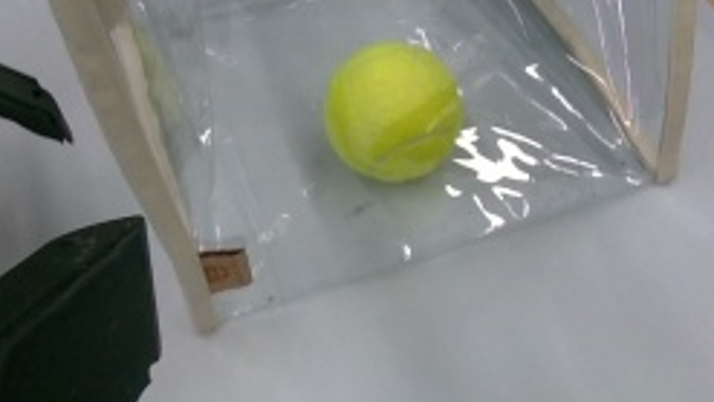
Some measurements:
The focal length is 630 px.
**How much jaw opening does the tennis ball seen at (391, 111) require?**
6.3 centimetres

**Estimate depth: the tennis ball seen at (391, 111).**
27.6 centimetres

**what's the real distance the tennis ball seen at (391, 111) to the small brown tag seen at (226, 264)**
9.6 centimetres

